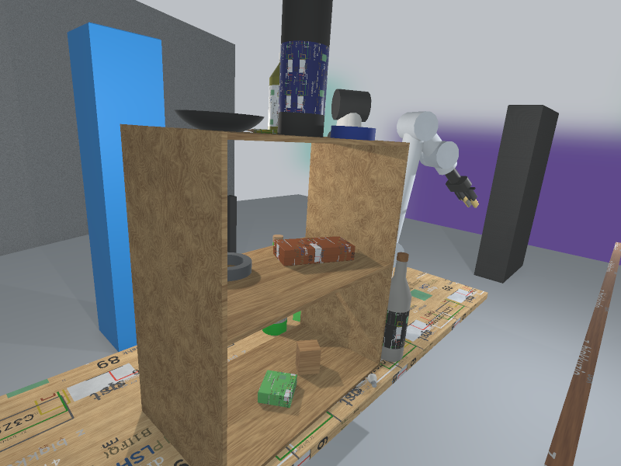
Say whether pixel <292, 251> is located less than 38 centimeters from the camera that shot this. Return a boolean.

false

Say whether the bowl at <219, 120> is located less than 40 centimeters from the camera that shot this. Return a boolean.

false

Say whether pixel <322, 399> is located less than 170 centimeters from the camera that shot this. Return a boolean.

true

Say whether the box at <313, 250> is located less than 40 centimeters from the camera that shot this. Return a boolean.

false

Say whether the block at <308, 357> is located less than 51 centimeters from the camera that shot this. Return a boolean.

false

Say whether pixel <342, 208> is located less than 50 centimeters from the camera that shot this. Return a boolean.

false

